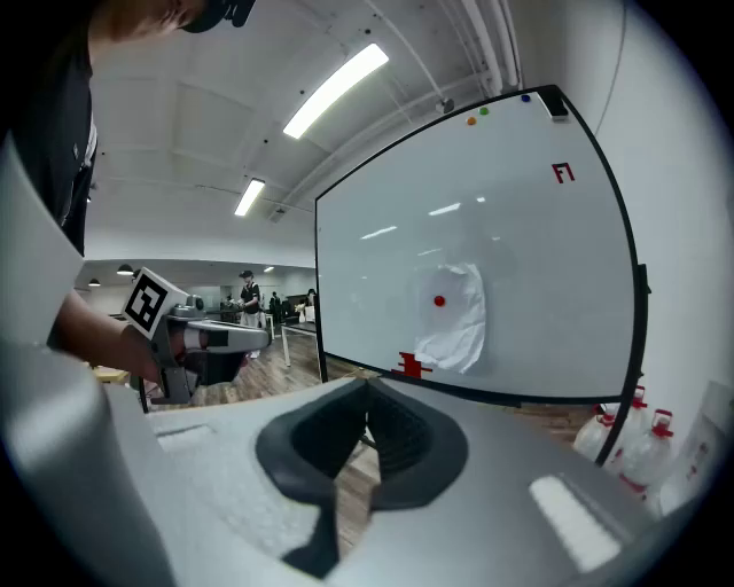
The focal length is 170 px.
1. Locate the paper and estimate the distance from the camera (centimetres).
(x=461, y=319), 44.0cm
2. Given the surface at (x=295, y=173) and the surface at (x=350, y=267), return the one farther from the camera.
Measured from the camera, the farther of the surface at (x=295, y=173) and the surface at (x=350, y=267) is the surface at (x=295, y=173).
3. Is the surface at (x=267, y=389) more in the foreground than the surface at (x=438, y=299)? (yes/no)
no
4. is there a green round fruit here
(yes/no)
no
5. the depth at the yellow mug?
This image doesn't seem to have a yellow mug in it.
